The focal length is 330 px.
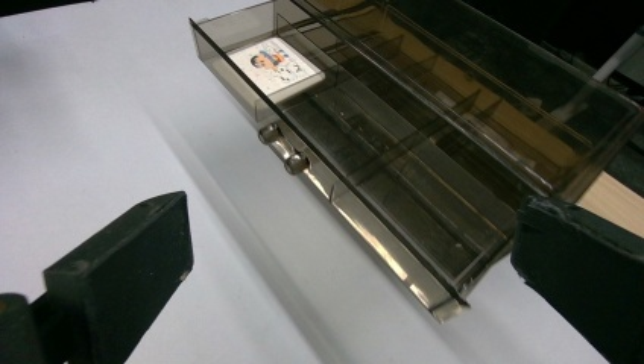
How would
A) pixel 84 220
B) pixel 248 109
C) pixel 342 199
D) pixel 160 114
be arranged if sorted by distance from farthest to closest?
pixel 160 114, pixel 84 220, pixel 248 109, pixel 342 199

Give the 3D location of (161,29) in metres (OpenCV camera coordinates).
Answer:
(-0.177, -0.169, 0.365)

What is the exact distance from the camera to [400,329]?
208 mm

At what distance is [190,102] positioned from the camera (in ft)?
0.996

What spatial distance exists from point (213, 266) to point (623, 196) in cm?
36.2

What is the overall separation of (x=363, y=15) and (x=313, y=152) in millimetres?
198

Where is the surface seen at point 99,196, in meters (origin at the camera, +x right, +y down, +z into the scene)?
(-0.160, 0.011, 0.237)

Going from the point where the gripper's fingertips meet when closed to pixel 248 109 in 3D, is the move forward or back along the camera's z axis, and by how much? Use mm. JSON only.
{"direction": "forward", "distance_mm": 91}

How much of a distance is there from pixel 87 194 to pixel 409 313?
0.786 feet

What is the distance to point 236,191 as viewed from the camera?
0.253 metres

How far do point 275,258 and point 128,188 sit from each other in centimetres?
12.3

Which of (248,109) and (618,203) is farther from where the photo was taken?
(618,203)

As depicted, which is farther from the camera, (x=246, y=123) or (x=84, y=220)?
(x=246, y=123)

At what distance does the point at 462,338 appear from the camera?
20.9 cm

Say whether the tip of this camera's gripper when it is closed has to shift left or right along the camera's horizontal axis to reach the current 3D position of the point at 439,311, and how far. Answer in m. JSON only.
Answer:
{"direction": "right", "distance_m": 0.040}

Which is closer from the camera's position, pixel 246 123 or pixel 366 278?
pixel 366 278

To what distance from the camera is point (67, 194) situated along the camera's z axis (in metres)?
0.235

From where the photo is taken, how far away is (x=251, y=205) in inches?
9.76

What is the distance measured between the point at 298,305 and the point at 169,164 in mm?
149

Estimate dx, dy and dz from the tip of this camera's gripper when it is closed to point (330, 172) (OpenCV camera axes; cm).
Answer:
(-0.5, -1.1, 4.2)

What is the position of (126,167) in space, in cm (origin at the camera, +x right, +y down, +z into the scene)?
(-15.1, -1.1, 25.4)

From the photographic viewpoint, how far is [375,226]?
0.477ft

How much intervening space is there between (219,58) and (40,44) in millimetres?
250

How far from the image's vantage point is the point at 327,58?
0.230 meters

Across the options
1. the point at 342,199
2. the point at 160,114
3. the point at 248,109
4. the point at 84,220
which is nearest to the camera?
the point at 342,199

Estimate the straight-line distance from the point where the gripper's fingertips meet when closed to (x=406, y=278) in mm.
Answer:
54

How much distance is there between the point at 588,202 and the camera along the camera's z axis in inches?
11.43
